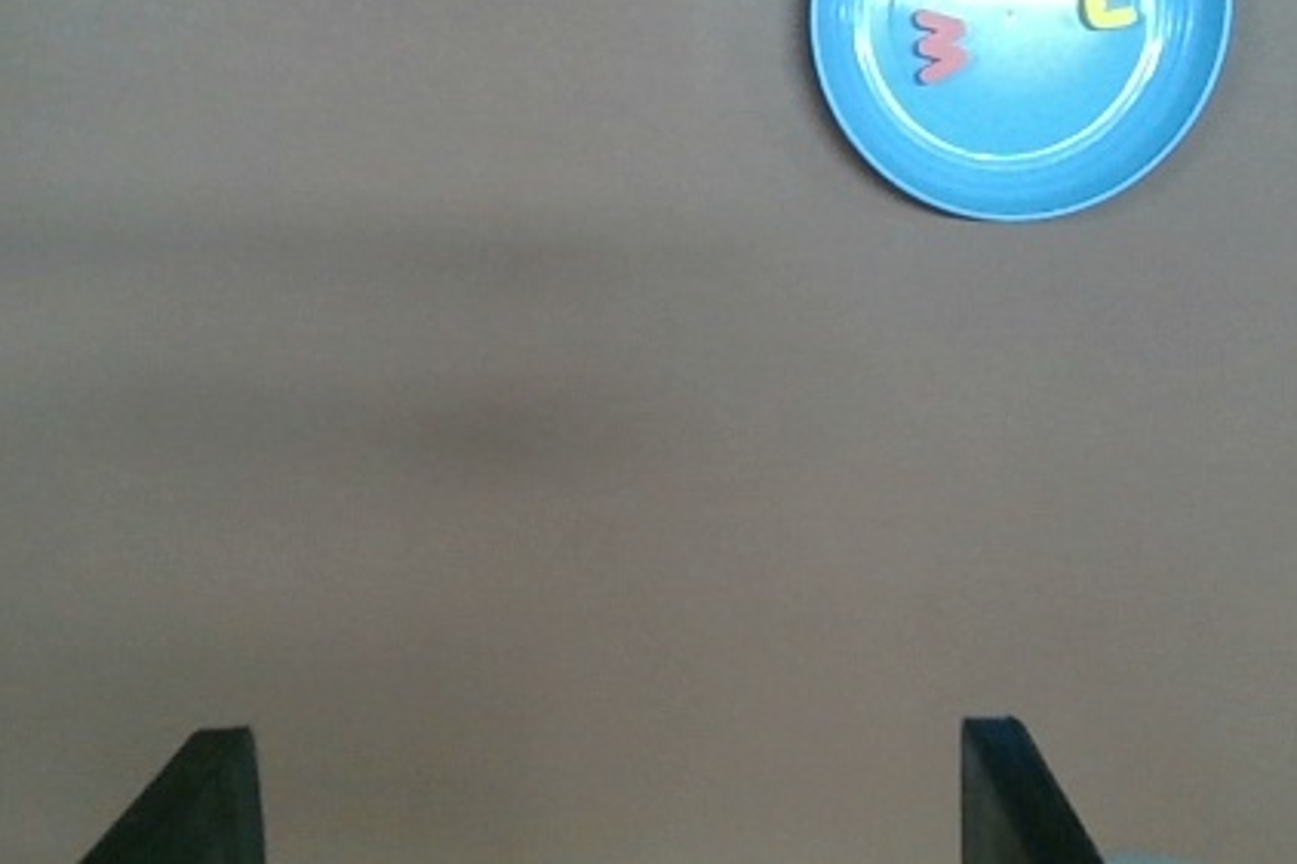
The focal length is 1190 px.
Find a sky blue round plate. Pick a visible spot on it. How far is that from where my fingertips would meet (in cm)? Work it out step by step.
Where the fingertips would meet: pixel (614, 739), depth ≈ 16.4 cm
Sky blue round plate: pixel (1021, 149), depth ≈ 58.6 cm
Forward = object depth − fingertip depth = 58.6 − 16.4 = 42.2 cm
Right of the fingertips ≈ 17.3 cm
Down from the fingertips ≈ -13.7 cm
Distance = √(forward² + right² + down²) = √(42.2² + 17.3² + (-13.7)²) = 47.6 cm
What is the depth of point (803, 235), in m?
0.607
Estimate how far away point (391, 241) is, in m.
0.616
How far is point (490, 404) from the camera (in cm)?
62.9
